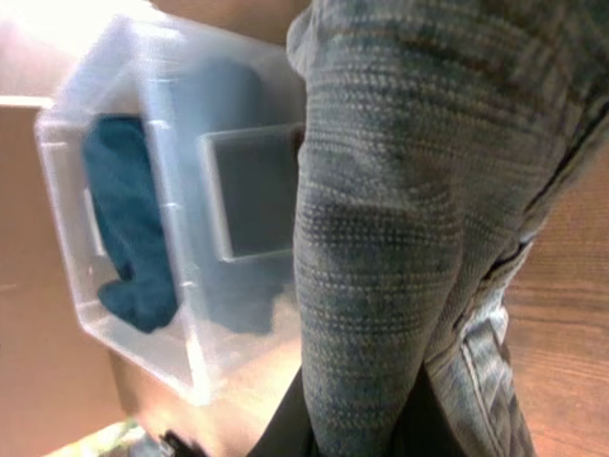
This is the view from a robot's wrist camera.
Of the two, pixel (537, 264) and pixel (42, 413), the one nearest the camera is pixel (537, 264).
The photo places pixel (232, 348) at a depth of two hundred ninety-five millimetres.
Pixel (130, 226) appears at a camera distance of four hundred forty millimetres.
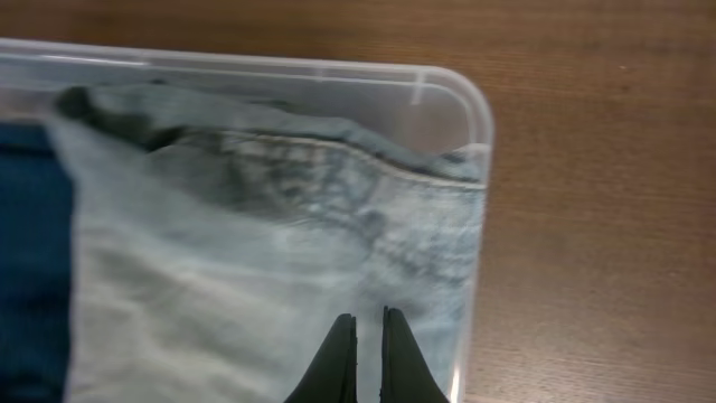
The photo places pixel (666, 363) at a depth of two hundred seventy-six millimetres.
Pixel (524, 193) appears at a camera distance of two hundred eighty-three millimetres.
